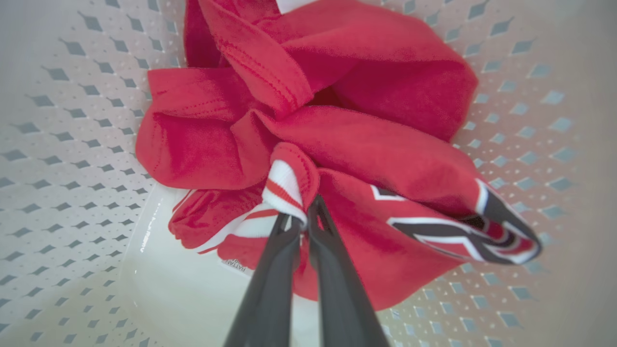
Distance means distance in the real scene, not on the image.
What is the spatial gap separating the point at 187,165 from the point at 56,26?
0.325 ft

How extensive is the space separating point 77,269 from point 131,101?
4.94 inches

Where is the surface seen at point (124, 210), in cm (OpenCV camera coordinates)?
(-14.7, 2.1, 18.3)

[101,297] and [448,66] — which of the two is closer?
[448,66]

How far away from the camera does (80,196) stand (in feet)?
0.463

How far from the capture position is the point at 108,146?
0.144m

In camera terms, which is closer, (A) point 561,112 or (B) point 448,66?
(A) point 561,112

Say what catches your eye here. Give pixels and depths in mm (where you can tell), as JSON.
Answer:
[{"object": "clothing", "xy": [313, 110]}, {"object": "basket", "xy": [58, 121], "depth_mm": 110}]

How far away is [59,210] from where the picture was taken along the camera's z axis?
0.430 ft

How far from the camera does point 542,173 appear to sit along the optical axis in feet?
0.330

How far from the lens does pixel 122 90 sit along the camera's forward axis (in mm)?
133

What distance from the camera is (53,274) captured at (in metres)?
0.142

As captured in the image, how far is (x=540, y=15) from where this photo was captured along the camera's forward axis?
0.085 metres

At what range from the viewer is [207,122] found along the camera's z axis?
15.9 cm

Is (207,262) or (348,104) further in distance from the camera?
(207,262)

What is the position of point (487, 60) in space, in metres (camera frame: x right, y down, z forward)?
(0.089, -0.062, 0.111)

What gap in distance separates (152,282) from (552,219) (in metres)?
0.281
